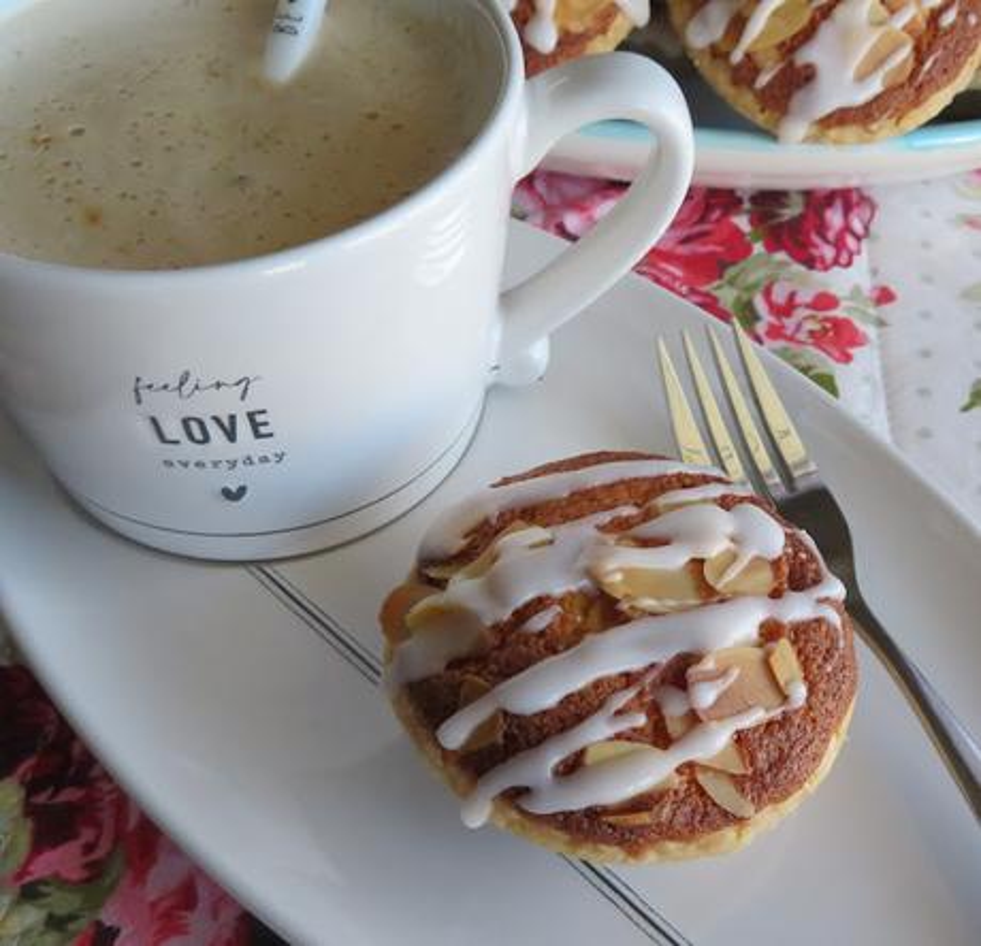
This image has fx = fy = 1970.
**how far away is the flaked almond @ (476,563) from the camera in this shot
A rough figure will do.**
Its depth is about 298 mm.

**how far away is the fork tine @ (745,422) from the camera in this shot
A rough figure will do.**
Its depth is about 337 mm.

**how far away is the mug handle @ (623,224) from the camera in this shot
A rough figure will do.**
Its depth is about 325 mm.

**how far away is the point at (967,47) from the camera in this shot
A rough figure will do.**
Its depth is about 399 mm.

